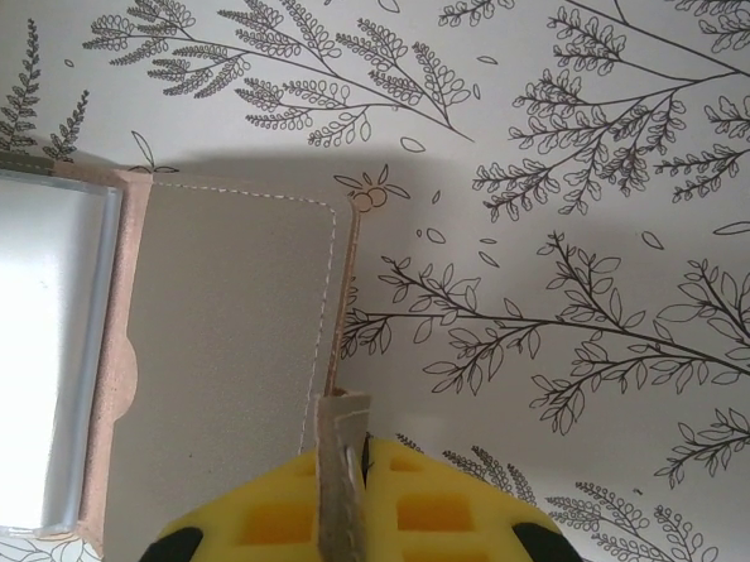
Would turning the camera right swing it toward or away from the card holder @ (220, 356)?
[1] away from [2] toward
1

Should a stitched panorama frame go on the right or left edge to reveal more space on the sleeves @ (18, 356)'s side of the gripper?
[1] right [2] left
2

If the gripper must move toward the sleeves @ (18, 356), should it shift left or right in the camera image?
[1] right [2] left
2

